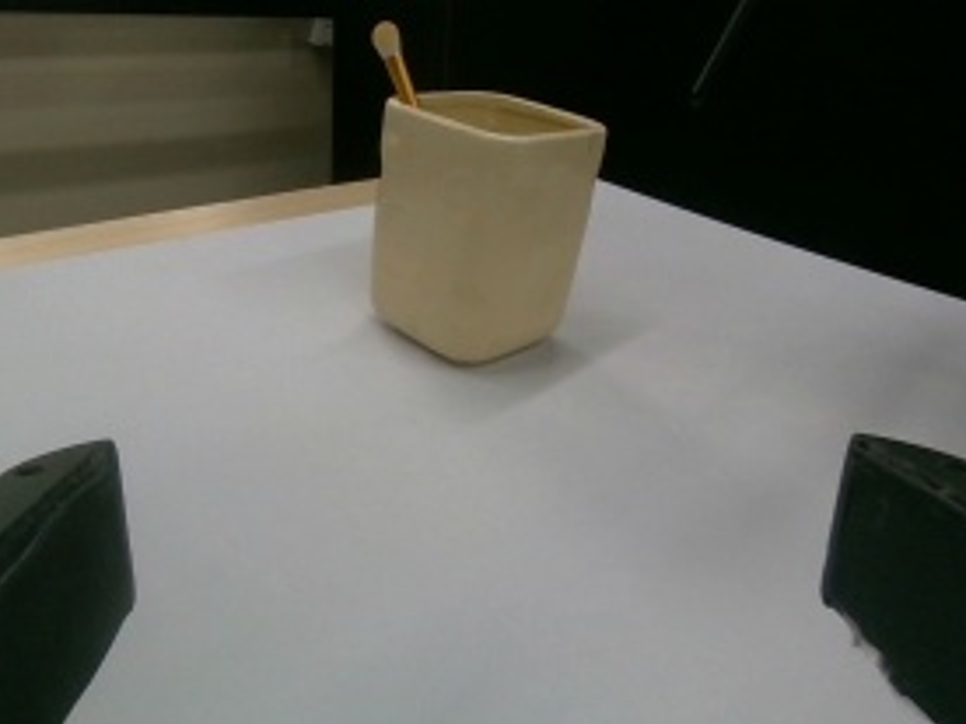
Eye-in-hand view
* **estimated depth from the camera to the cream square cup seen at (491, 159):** 31.0 centimetres
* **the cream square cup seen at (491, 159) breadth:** 9.8 centimetres
